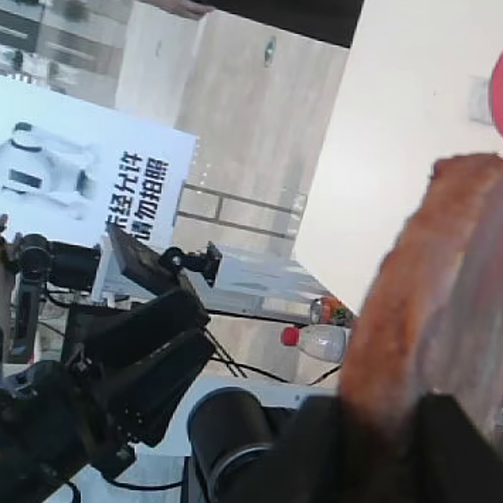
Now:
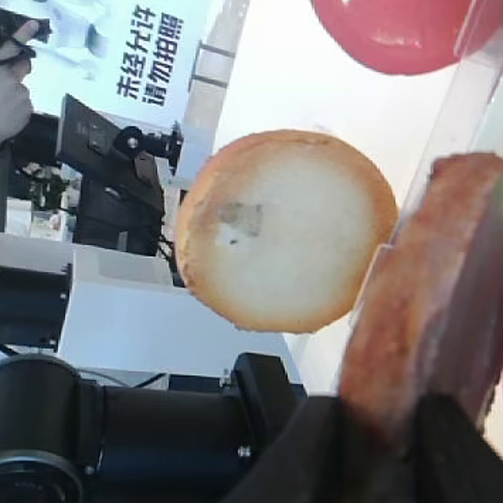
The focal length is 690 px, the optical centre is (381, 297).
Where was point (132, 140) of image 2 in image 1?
[176, 259]
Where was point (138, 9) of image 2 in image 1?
[125, 155]
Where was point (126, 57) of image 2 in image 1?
[114, 198]
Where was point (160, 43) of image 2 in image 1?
[146, 184]
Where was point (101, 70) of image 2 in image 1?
[90, 210]
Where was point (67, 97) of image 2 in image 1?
[112, 226]
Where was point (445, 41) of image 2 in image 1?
out of view
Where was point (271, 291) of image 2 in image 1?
hidden
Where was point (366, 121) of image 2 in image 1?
hidden
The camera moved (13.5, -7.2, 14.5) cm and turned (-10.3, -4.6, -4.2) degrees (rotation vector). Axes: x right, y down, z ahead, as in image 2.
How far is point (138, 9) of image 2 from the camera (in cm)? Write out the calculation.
In image 1: (125, 155)
Lens distortion: small
With the camera's turn undone = (125, 155) rotated by (10.3, 4.6, 4.2) degrees = (190, 8)
Disparity in x = 190 - 138 = 52 px
Pixels from centre = 190 - 381 = -191 px
Depth = (focal length × move right - pixels from centre × move ahead) / disparity = (690 × 13.5 - (-191) × 14.5) / 52 = (9315 - (-2769.5)) / 52 = 12084.5 / 52 = 232.4 cm
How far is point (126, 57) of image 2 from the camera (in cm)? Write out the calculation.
In image 1: (114, 198)
Lens distortion: small
With the camera's turn undone = (114, 198) rotated by (10.3, 4.6, 4.2) degrees = (178, 53)
Disparity in x = 178 - 126 = 52 px
Pixels from centre = 178 - 381 = -203 px
Depth = (focal length × move right - pixels from centre × move ahead) / disparity = (690 × 13.5 - (-203) × 14.5) / 52 = (9315 - (-2943.5)) / 52 = 12258.5 / 52 = 235.7 cm
